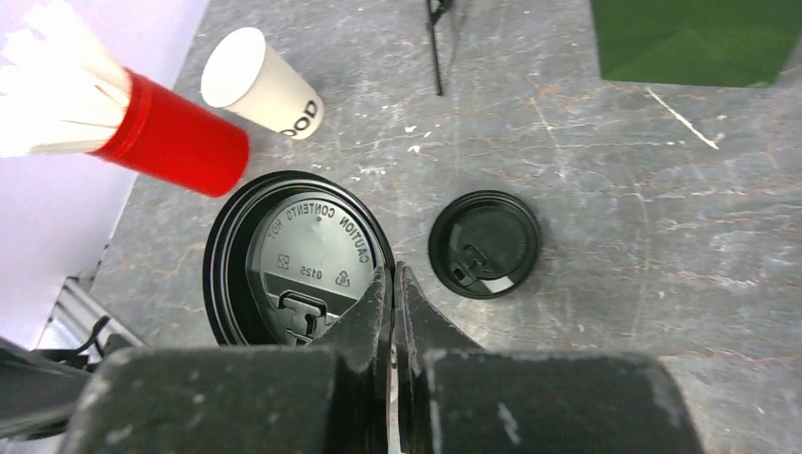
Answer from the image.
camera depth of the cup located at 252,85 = 39.3 centimeters
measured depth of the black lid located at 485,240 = 34.5 centimeters
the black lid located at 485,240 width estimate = 8.9 centimeters
